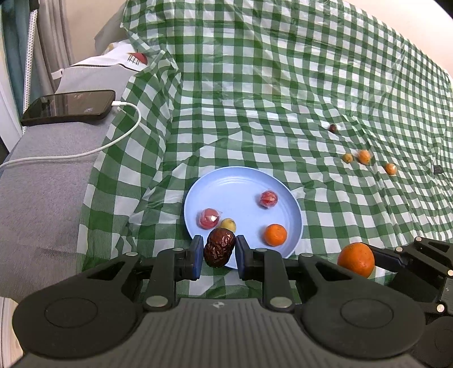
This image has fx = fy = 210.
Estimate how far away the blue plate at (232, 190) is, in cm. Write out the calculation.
Actual size ~ 19.8 cm
Edge pixels: (186, 198), (301, 218)
Size in pixels = sqrt((301 - 186)**2 + (218 - 198)**2) = 117 px
Distance = focal length * actual size / size in pixels = 210 * 19.8 / 117 = 35.5 cm
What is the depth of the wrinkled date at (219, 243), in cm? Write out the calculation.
Actual size ~ 2.8 cm
Edge pixels: (212, 266), (225, 228)
Size in pixels = sqrt((225 - 212)**2 + (266 - 228)**2) = 40 px
Distance = focal length * actual size / size in pixels = 210 * 2.8 / 40 = 14.7 cm
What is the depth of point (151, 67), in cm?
36.3
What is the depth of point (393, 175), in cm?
48.1
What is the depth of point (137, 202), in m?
0.250
